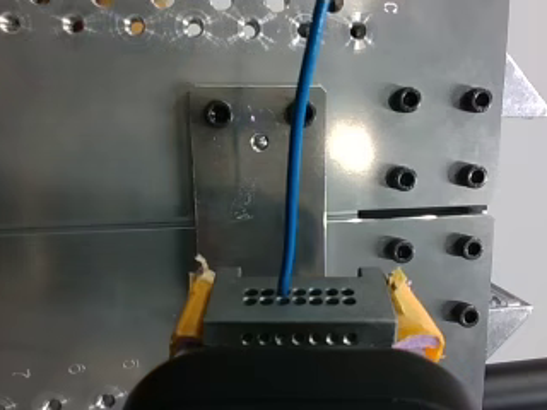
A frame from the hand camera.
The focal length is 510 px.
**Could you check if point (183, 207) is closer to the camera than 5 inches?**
nope

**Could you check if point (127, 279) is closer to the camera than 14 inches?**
yep

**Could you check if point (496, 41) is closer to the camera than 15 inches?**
yep

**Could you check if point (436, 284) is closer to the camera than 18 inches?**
yep

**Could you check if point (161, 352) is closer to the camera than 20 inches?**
yep

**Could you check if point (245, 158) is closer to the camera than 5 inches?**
nope

